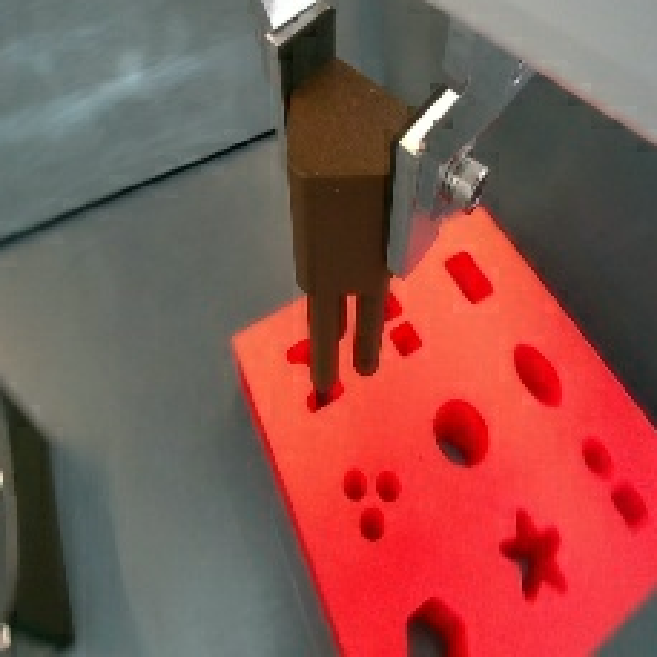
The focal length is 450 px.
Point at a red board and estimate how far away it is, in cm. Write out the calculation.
Location: (494, 486)
Edges: (306, 549), (618, 385)
Size in the image = sqrt((618 - 306)^2 + (549 - 385)^2) = 352 px
True size: about 22.9 cm
Distance = focal length * true size / size in the image = 450 * 22.9 / 352 = 29.3 cm
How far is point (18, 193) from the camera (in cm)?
41.8
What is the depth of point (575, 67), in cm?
6.8
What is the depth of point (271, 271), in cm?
41.3
